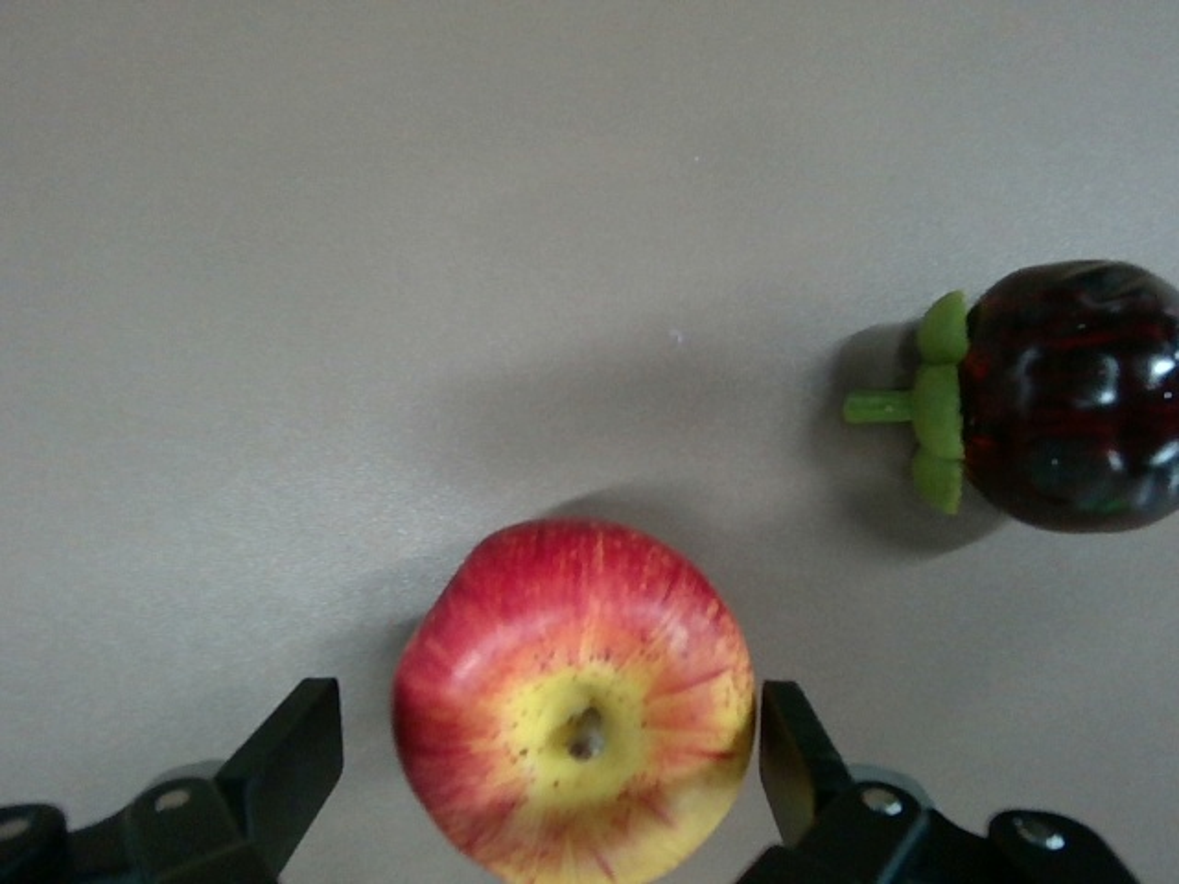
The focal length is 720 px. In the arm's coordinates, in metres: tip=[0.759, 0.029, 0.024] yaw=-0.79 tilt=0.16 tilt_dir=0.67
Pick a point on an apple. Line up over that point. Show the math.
Apple: at (573, 700)
Where the gripper would land: (550, 719)
Error right in the picture ≈ 0.006 m
Error up in the picture ≈ 0.013 m
Picture right, in the arm's axes = (cos(yaw), sin(yaw)) = (cos(-0.79), sin(-0.79)) = (0.704, -0.710)
Picture up, in the arm's axes = (-sin(yaw), cos(yaw)) = (0.710, 0.704)
Move = error right · picture right + error up · picture up = 0.006 · (0.704, -0.710) + 0.013 · (0.710, 0.704) = (0.013, 0.005) m
Goal = tip + move = (0.759, 0.029) + (0.013, 0.005) = (0.772, 0.034) m
Length of the move = √(0.013² + 0.005²) = 0.014 m
Lined up to begin with (within 0.02 m)? 0.014 < 0.02, so yes
